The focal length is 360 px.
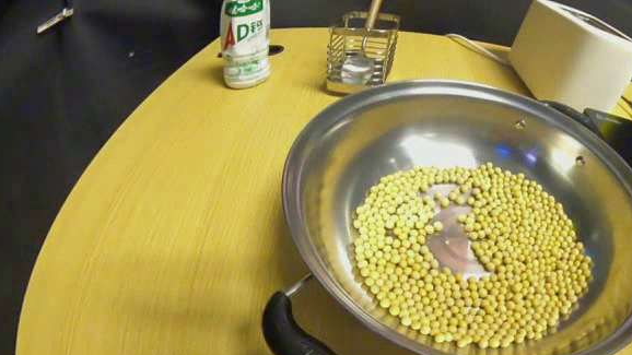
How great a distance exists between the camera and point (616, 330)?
0.393ft

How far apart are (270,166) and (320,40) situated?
398mm

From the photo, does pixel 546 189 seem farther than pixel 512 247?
Yes

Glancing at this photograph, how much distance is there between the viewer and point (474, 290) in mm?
204

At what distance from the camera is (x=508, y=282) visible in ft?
0.670

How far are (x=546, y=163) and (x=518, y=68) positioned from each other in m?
0.324

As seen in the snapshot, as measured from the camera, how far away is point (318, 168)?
0.247 meters

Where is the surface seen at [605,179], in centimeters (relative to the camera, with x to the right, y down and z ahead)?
(23.8, -1.0, 22.1)

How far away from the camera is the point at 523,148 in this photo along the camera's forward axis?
0.282 m

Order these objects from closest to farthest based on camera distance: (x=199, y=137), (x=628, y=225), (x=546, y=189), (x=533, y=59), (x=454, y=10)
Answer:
(x=628, y=225), (x=546, y=189), (x=199, y=137), (x=533, y=59), (x=454, y=10)

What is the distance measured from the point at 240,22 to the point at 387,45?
7.52 inches

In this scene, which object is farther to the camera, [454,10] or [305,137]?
[454,10]

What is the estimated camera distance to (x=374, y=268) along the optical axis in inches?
8.91

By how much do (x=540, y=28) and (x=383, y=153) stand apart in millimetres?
386

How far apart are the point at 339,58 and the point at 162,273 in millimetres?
324

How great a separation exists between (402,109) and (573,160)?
16.3cm

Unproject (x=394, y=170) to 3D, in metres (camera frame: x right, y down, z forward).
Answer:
(0.066, -0.007, 0.293)

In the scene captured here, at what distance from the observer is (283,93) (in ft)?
1.482

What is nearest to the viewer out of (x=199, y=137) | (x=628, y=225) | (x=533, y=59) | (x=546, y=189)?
(x=628, y=225)

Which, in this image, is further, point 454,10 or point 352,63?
point 454,10

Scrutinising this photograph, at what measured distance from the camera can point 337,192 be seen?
0.262 metres

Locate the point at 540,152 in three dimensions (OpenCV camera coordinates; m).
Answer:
(0.201, -0.034, 0.273)

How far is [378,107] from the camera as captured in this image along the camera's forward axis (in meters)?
0.284
